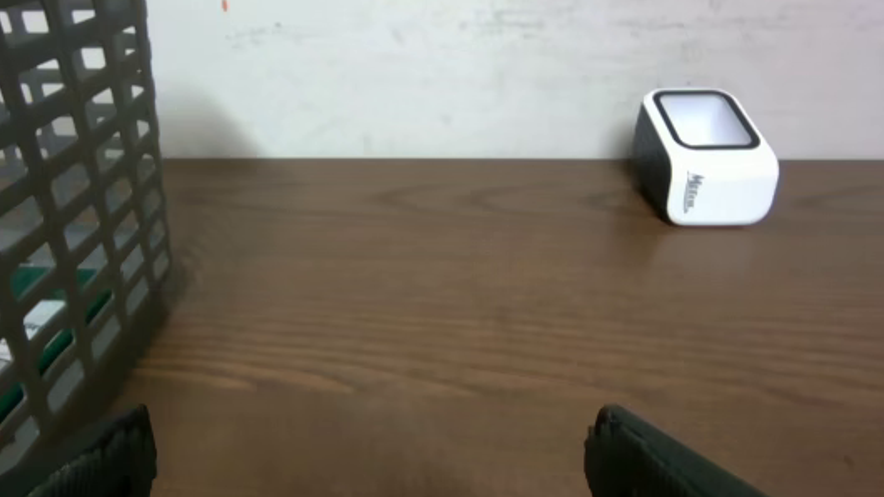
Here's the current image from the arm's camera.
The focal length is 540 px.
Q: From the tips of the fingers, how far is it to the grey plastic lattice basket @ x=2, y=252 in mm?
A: 182 mm
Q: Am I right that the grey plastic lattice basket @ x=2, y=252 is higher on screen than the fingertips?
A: yes
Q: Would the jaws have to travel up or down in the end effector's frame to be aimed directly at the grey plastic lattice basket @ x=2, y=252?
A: down
